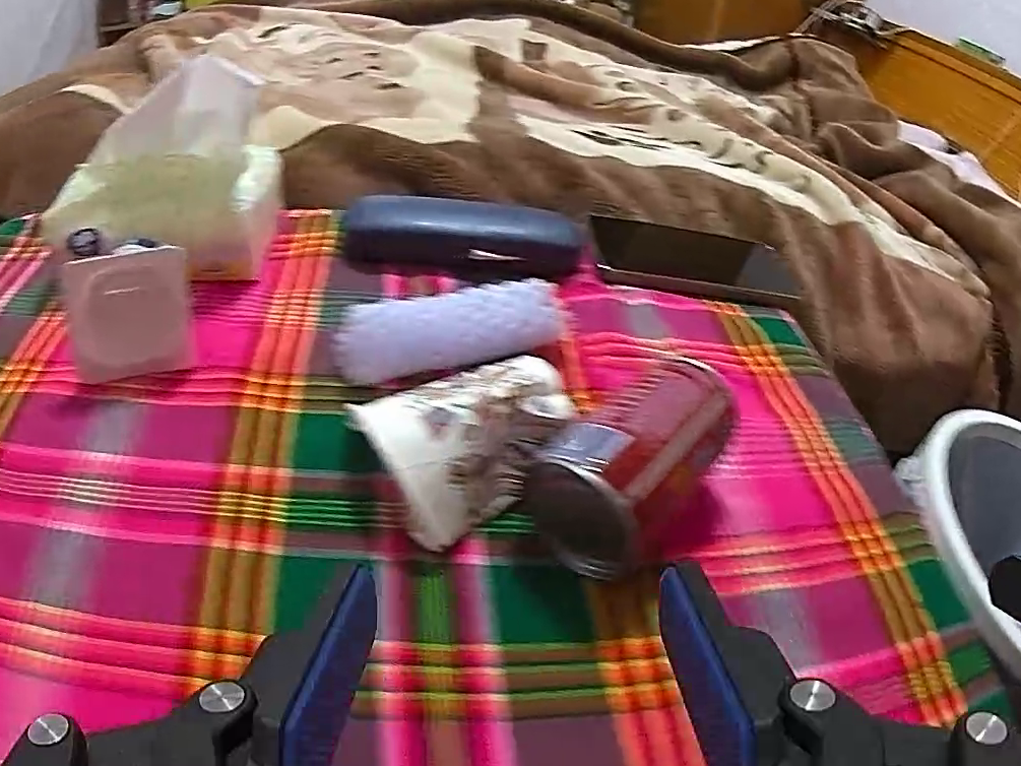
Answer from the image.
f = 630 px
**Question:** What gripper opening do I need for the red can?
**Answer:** 9.0 centimetres

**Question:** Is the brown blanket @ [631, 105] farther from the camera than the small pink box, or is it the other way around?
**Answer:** the brown blanket

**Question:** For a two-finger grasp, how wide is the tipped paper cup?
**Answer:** 5.4 centimetres

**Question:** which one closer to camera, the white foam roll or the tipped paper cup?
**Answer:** the tipped paper cup

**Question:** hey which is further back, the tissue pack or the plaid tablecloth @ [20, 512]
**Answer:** the tissue pack

